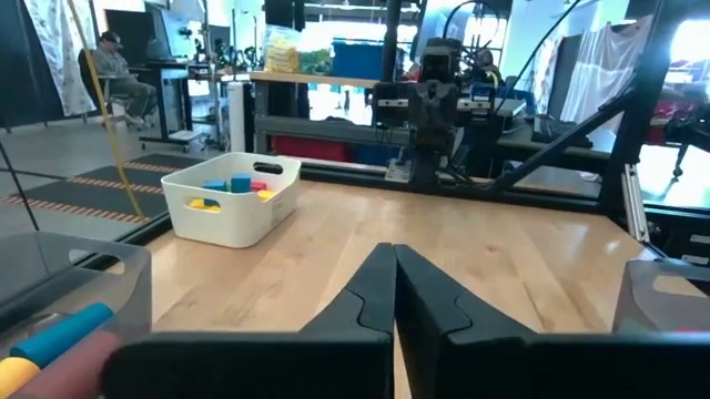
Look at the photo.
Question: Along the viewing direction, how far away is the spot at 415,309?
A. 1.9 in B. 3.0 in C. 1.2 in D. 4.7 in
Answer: B. 3.0 in

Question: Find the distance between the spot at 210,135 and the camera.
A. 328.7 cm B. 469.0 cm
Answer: B. 469.0 cm

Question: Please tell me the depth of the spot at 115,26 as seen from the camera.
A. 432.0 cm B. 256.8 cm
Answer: A. 432.0 cm

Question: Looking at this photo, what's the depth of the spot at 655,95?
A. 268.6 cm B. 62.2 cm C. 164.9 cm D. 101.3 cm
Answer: B. 62.2 cm

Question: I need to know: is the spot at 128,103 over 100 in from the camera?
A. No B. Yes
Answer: B. Yes

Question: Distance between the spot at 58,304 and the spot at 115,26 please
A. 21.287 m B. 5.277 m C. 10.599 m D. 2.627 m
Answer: B. 5.277 m

